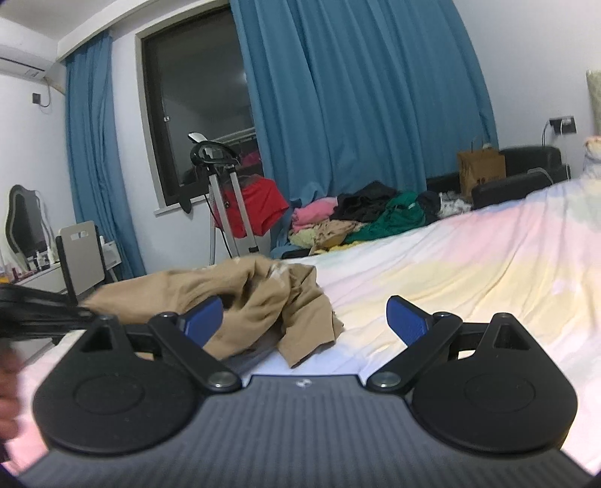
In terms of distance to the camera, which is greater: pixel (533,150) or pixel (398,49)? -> pixel (398,49)
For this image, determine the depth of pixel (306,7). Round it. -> around 1.3 m
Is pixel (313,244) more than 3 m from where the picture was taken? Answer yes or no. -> no
